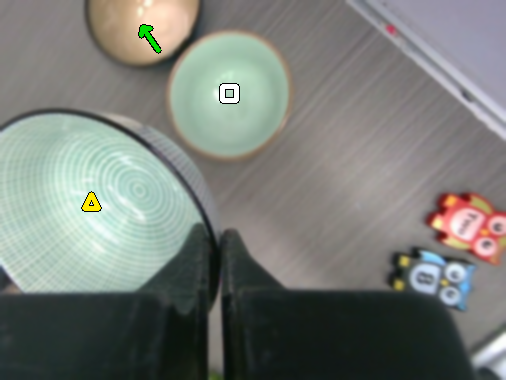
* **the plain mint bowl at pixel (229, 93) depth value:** 334mm
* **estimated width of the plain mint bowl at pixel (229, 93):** 115mm
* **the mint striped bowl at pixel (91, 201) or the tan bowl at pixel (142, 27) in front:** The mint striped bowl
